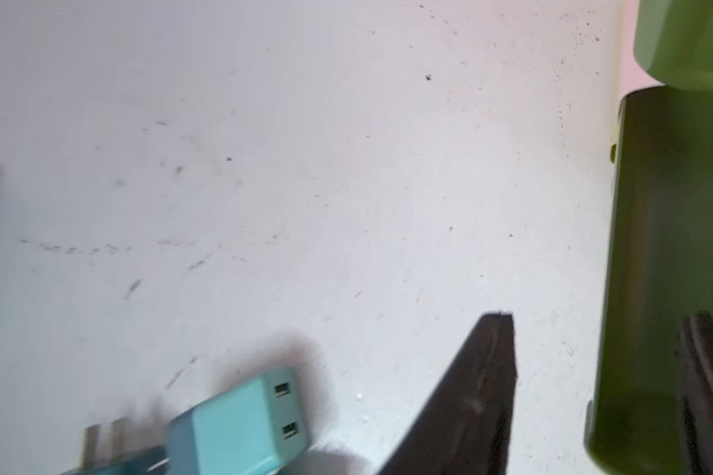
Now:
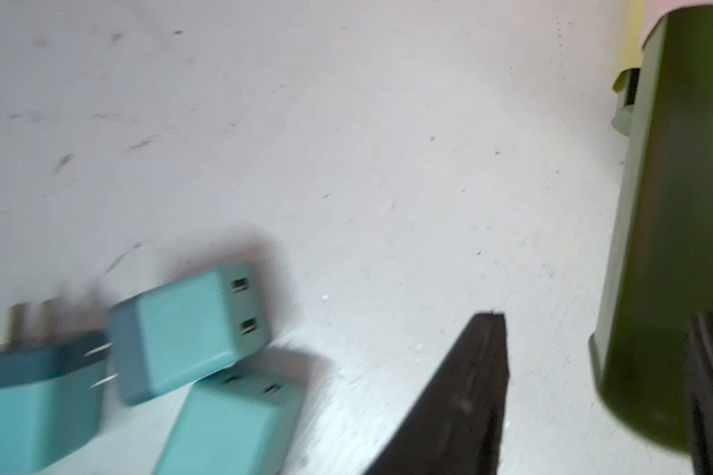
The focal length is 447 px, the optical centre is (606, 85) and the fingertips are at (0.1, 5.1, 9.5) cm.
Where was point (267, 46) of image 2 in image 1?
[303, 161]
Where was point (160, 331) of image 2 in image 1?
[211, 441]
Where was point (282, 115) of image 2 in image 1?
[317, 222]
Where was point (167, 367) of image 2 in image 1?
out of view
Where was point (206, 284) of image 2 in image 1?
[252, 391]
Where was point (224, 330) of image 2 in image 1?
[268, 436]
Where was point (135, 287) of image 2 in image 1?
[191, 400]
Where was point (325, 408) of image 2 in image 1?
out of view
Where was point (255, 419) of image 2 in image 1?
out of view
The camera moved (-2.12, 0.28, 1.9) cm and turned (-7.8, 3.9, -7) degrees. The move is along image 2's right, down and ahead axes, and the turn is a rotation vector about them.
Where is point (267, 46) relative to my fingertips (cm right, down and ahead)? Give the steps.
In image 1: (303, 161)
Lens distortion: small, but non-square pixels can throw off triangulation
Estimated depth ≈ 24.1 cm
Right of the camera = (x − centre x) × depth ÷ focal length = (267 − 606) × 24.1 ÷ 447 = -18.3 cm
Down from the camera = (y − centre y) × depth ÷ focal length = (46 − 85) × 24.1 ÷ 447 = -2.1 cm
From the fingertips = (right, down, depth) − fingertips = (-18.3, -2.1, 24.1) − (0.1, 5.1, 9.5) = (-18.4, -7.2, 14.6) cm
Would the fingertips close on that exact spot? no
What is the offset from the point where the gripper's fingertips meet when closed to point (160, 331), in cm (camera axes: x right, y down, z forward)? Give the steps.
In image 1: (211, 441)
Lens distortion: small, but non-square pixels can throw off triangulation
Estimated depth ≈ 19.0 cm
Right of the camera ≈ -19.0 cm
Down from the camera ≈ 9.8 cm
From the fingertips = (right, down, depth) − fingertips = (-19.0, 9.8, 19.0) − (0.1, 5.1, 9.5) = (-19.1, 4.7, 9.5) cm
Would the fingertips close on that exact spot? no
